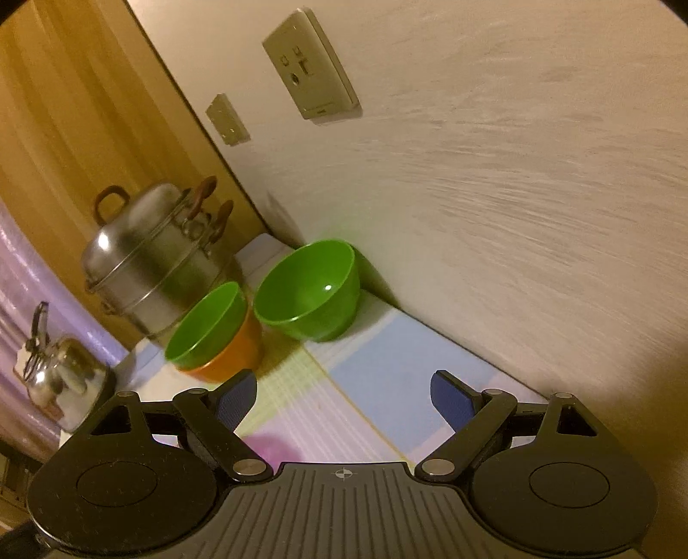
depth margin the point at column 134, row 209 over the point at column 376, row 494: 375 mm
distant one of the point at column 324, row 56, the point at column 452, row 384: the point at column 324, row 56
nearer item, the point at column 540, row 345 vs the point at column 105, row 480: the point at column 105, row 480
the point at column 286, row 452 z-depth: 333 mm
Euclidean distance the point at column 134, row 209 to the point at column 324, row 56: 413 mm
